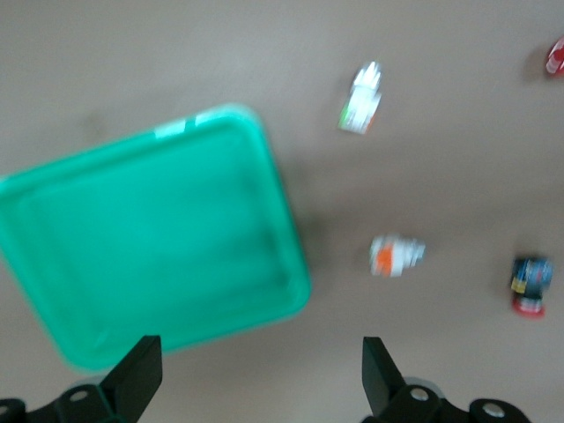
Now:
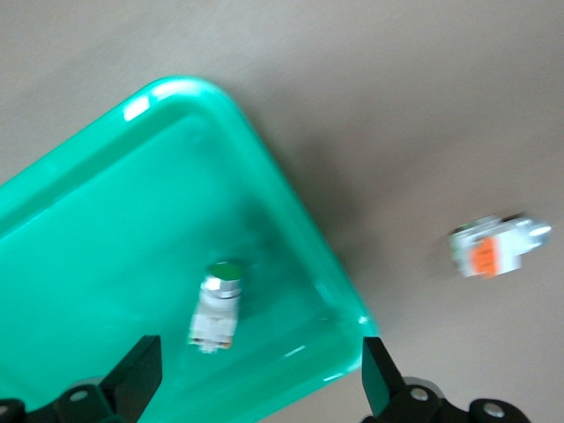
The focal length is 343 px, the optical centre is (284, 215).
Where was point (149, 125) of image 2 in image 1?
[205, 127]
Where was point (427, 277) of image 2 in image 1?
[347, 267]
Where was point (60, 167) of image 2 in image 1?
[147, 137]
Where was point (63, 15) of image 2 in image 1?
[178, 59]
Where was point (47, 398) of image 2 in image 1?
[75, 287]
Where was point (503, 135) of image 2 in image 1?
[406, 188]
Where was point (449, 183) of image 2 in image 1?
[370, 209]
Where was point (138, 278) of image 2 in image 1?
[166, 217]
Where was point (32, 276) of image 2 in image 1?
[100, 198]
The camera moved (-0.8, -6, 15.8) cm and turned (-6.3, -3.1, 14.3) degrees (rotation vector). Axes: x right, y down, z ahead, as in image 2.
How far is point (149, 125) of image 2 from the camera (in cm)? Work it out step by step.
Same point in image 1: (205, 127)
Lens distortion: small
Without the rotation = (205, 127) rotated by (6.3, 3.1, -14.3) degrees = (198, 108)
Shift in x = 198 − 149 = 49 px
Pixels from centre = 198 − 284 = -86 px
Depth = (focal length × move right − pixels from centre × move ahead) ÷ shift = (343 × (-0.8) − (-86) × 15.8) ÷ 49 = (-274.4 − (-1358.8)) ÷ 49 = 1084.4 ÷ 49 = 22.1 cm
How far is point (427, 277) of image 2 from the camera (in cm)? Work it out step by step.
Same point in image 1: (347, 267)
Lens distortion: small
Without the rotation = (347, 267) rotated by (6.3, 3.1, -14.3) degrees = (372, 210)
Shift in y = 210 − 277 = -67 px
Pixels from centre = 210 − 215 = -5 px
Depth = (focal length × move down − pixels from centre × move ahead) ÷ shift = (343 × (-6) − (-5) × 15.8) ÷ (-67) = (-2058 − (-79)) ÷ (-67) = -1979 ÷ (-67) = 29.5 cm
